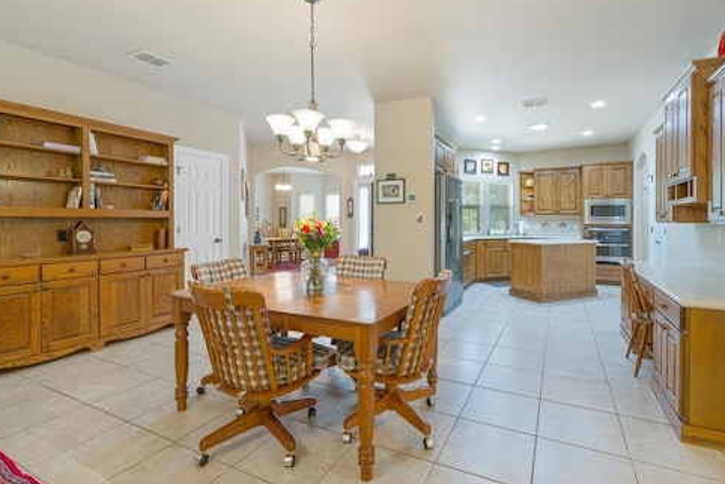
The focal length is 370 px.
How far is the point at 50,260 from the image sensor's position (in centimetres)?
339

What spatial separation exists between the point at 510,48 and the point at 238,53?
8.18 feet

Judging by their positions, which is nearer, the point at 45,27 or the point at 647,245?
the point at 45,27

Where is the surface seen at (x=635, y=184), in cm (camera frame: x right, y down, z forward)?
(501, -107, 620)

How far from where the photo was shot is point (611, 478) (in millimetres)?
1765

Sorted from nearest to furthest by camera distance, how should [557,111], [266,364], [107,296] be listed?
1. [266,364]
2. [107,296]
3. [557,111]

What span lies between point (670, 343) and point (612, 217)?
17.2 ft

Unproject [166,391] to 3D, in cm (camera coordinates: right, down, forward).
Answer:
(-140, 107, 287)

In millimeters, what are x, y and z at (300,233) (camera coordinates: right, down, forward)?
(-405, -68, 2538)

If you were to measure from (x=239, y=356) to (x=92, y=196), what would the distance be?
3.03 meters

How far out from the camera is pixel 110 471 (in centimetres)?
203

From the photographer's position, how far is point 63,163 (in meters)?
3.83

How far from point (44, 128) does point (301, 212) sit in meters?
8.68

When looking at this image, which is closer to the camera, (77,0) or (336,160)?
(77,0)

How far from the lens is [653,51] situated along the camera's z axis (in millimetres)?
2969

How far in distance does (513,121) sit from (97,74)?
5.26 meters

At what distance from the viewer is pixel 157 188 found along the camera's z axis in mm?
4424

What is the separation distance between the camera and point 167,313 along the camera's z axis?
14.2 feet

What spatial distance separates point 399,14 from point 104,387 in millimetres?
3541

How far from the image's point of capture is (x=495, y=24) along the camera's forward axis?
265 cm

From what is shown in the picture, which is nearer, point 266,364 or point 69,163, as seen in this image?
point 266,364

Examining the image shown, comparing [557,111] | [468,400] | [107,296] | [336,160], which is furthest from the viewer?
[336,160]

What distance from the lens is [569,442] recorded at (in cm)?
206
